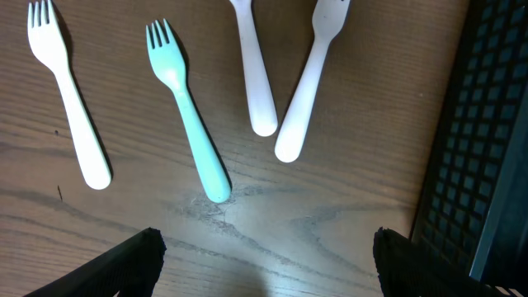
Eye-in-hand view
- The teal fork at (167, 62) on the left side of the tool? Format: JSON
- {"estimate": true}
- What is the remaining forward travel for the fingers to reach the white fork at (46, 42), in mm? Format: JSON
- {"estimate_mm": 156}
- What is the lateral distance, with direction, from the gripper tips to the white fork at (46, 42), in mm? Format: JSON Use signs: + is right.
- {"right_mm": -174}
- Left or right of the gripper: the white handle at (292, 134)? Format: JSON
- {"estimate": "right"}
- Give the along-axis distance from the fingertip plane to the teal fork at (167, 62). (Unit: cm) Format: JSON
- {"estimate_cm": 15.0}
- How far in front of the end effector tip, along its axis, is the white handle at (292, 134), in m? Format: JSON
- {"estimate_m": 0.138}
